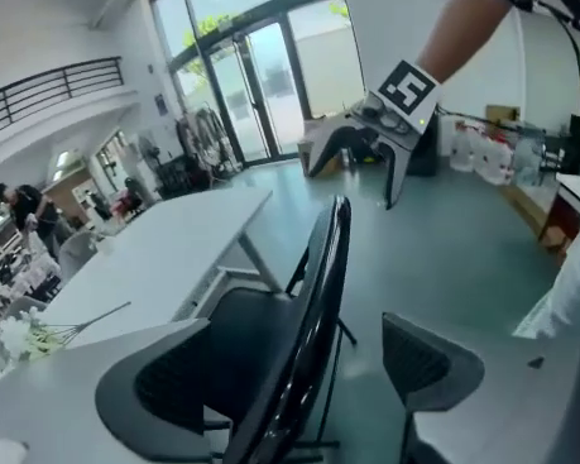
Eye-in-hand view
Checking the spot at pixel (442, 143) against the spot at pixel (425, 82), the farther from the camera turns out to be the spot at pixel (442, 143).
The z-distance from the camera to the spot at pixel (204, 170) is 3.41m.
Of the spot at pixel (458, 253) and the spot at pixel (144, 178), nearest the camera position is the spot at pixel (458, 253).
Seen from the camera, the spot at pixel (157, 95) lies at a depth of 2.80m.
The spot at pixel (129, 142) has a depth from the camera of 3.51m.
